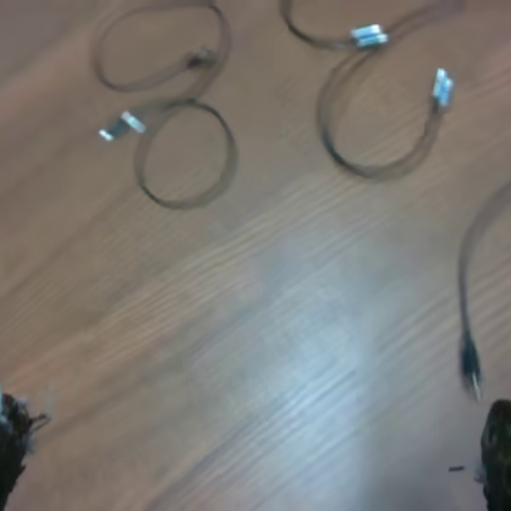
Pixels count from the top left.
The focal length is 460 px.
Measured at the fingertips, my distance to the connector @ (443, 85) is 0.444 m.
